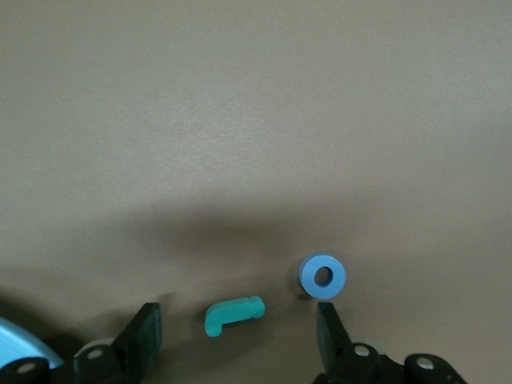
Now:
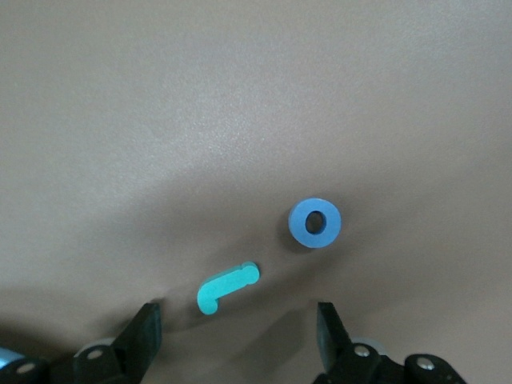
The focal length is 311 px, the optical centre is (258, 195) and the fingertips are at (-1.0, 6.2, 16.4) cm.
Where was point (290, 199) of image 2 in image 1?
[303, 250]
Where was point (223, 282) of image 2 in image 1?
[231, 310]
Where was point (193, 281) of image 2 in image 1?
[202, 302]
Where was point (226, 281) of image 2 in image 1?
[234, 309]
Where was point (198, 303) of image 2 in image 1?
[205, 324]
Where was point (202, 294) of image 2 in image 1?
[210, 316]
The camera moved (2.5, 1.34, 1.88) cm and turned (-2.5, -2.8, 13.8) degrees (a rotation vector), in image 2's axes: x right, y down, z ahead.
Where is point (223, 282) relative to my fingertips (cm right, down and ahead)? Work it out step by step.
In image 1: (231, 310)
Lens distortion: small
With the camera's turn undone = (231, 310) rotated by (2.5, 2.8, -13.8) degrees = (273, 296)
Parallax in x = 273 - 223 = 50 px
Pixels from centre = 273 - 258 = 15 px
Depth = (focal length * move right - pixels from centre * move ahead) / parallax = (311 * 2.5 - 15 * 1.88) / 50 = (777.5 - 28.2) / 50 = 749.3 / 50 = 15.0 cm
Right of the camera = (x - centre x) * depth / focal length = (223 - 258) * 15.0 / 311 = -1.7 cm
Down from the camera = (y - centre y) * depth / focal length = (282 - 195) * 15.0 / 311 = 4.2 cm
Offset = (right, down, depth) - fingertips = (-1.7, 4.2, 15.0) - (-1.0, 6.2, 16.4) = (-0.7, -2.0, -1.4) cm
If I closed now, would that point be between the fingertips? no
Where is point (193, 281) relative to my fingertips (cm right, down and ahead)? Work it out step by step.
In image 1: (202, 302)
Lens distortion: small
With the camera's turn undone = (202, 302) rotated by (2.5, 2.8, -13.8) degrees = (243, 295)
Parallax in x = 243 - 193 = 50 px
Pixels from centre = 243 - 258 = -15 px
Depth = (focal length * move right - pixels from centre * move ahead) / parallax = (311 * 2.5 - (-15) * 1.88) / 50 = (777.5 - (-28.2)) / 50 = 805.7 / 50 = 16.1 cm
Right of the camera = (x - centre x) * depth / focal length = (193 - 258) * 16.1 / 311 = -3.4 cm
Down from the camera = (y - centre y) * depth / focal length = (281 - 195) * 16.1 / 311 = 4.5 cm
Offset = (right, down, depth) - fingertips = (-3.4, 4.5, 16.1) - (-1.0, 6.2, 16.4) = (-2.4, -1.7, -0.3) cm
If I closed now, would that point be between the fingertips? no
